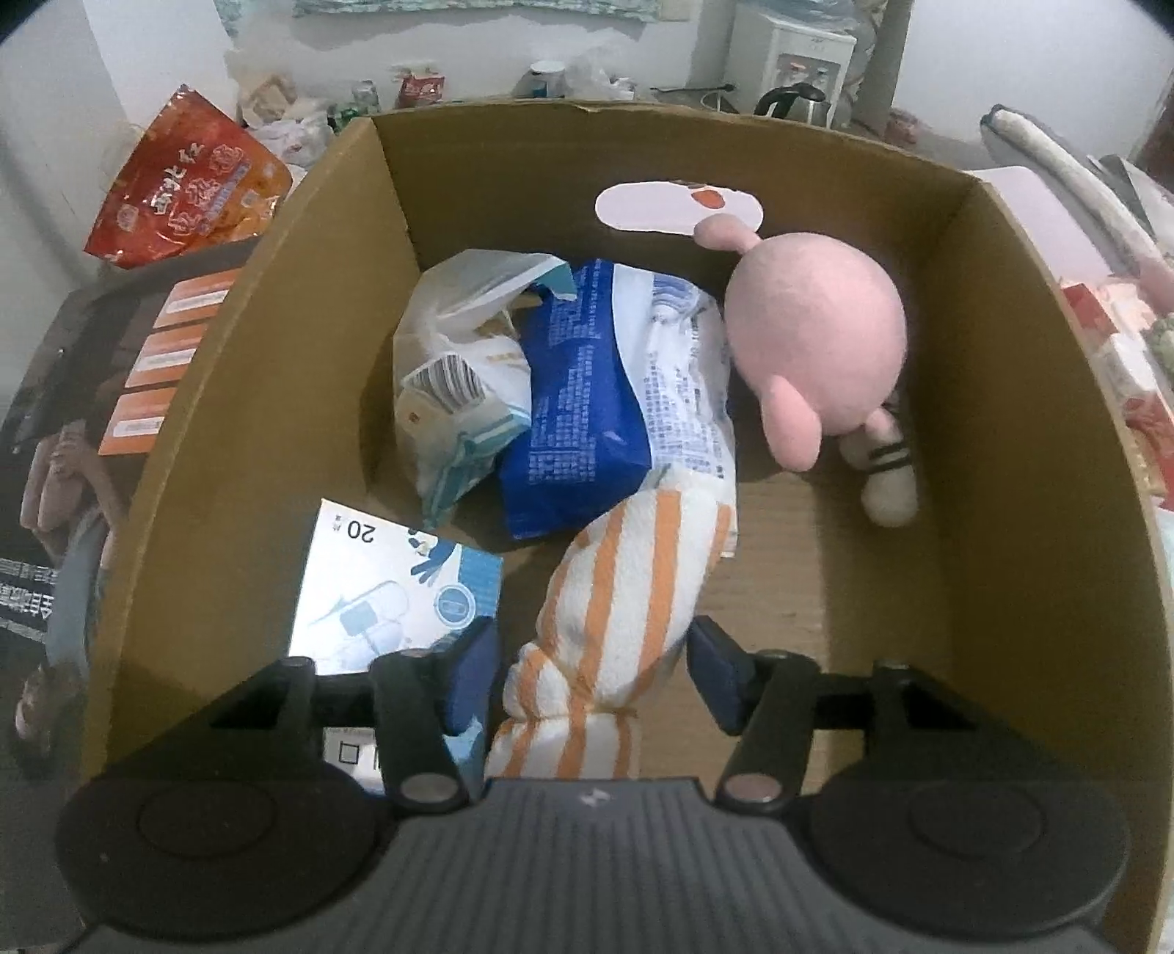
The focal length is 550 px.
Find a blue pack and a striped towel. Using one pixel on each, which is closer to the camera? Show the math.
Blue pack: pixel (629, 362), depth ≈ 19.5 cm
Striped towel: pixel (621, 594), depth ≈ 13.2 cm
Comparison: 13.2 < 19.5
Closer to the camera: striped towel
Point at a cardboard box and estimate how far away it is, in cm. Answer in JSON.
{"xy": [1025, 588], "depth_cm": 15.8}
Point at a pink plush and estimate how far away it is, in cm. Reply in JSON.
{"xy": [813, 312], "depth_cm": 18.4}
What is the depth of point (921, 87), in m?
1.19
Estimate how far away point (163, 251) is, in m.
0.79
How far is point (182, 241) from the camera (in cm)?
81.5
